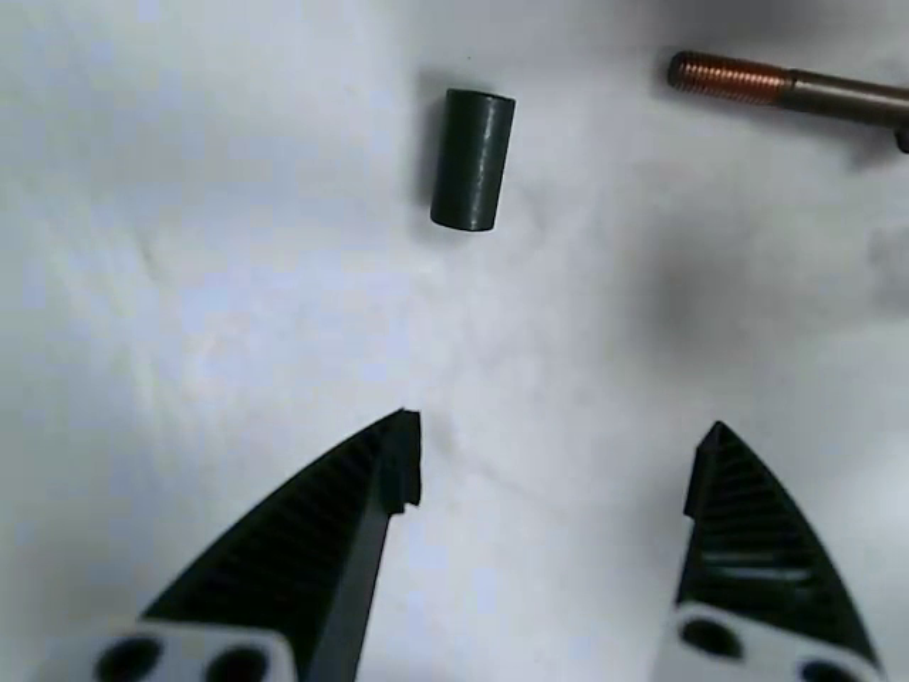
**is the loose sleeve over 0.04 metres wide
Yes or no?**
No.

**Give me the longest visible dimension of the loose sleeve.**
Around 0.034 metres.

